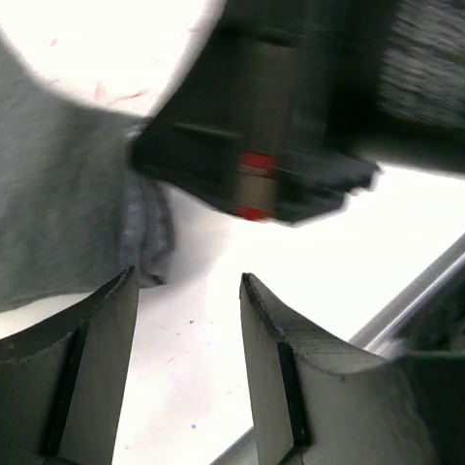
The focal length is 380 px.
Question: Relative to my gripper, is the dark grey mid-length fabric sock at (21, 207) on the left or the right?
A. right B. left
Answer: B

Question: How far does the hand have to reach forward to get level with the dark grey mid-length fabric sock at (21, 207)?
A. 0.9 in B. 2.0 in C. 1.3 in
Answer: C

